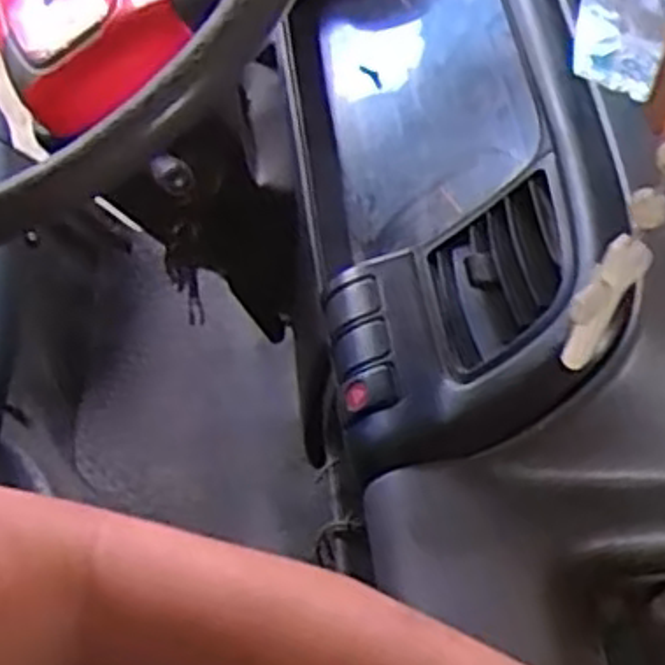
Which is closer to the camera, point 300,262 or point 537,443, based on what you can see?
point 537,443

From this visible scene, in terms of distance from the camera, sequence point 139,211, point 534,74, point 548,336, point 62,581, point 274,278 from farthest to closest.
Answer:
point 274,278
point 139,211
point 534,74
point 548,336
point 62,581

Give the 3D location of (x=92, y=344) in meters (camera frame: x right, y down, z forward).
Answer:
(-0.265, 0.013, 1.138)

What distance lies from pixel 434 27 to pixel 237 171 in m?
0.21

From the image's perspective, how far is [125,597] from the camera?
366mm

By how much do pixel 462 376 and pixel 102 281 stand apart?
0.85 m

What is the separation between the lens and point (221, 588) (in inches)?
14.95

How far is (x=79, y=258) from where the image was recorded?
1.25 metres

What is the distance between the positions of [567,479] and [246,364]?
0.81m

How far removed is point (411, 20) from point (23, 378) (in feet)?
1.94

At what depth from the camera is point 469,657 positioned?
0.40 meters

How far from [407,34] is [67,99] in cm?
37.3

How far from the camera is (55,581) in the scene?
0.36m

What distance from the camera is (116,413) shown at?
3.898 ft

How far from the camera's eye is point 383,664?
0.39 meters

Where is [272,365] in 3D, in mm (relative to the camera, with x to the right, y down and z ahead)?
(-75, 41, 1299)

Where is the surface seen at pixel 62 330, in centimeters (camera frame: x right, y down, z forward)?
(-29.4, -0.2, 111.7)

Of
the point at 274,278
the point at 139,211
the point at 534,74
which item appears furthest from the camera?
the point at 274,278

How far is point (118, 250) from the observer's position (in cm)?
127.0

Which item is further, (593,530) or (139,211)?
(139,211)

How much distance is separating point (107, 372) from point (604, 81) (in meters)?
0.78

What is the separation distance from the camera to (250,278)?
0.78 m

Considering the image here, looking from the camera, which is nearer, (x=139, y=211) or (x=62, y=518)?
(x=62, y=518)
